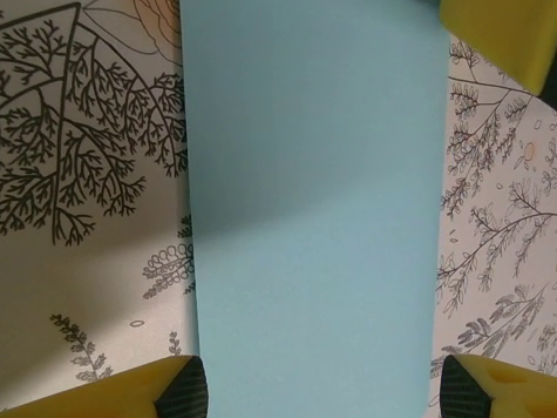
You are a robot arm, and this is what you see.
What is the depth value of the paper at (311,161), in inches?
approx. 5.2 inches
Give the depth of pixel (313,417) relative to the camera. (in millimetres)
approx. 156 millimetres
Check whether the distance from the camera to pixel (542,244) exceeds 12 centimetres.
yes
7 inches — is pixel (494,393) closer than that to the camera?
yes
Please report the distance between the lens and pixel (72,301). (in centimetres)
approx. 10.3 centimetres
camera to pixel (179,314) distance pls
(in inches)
approx. 4.7 inches
